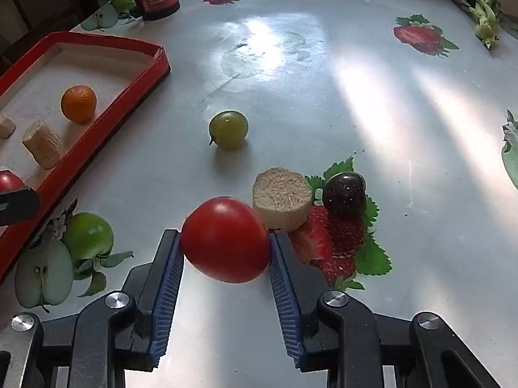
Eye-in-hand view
the grape at (228, 128) grasp width ... 27 millimeters
the grape at (228, 128) camera depth ... 220 millimeters
estimated depth of the orange at (79, 100) ... 265 millimeters
the dark cherry at (344, 191) range from camera ... 168 millimeters
dist the orange at (79, 100) to the dark cherry at (344, 191) ... 228 millimeters
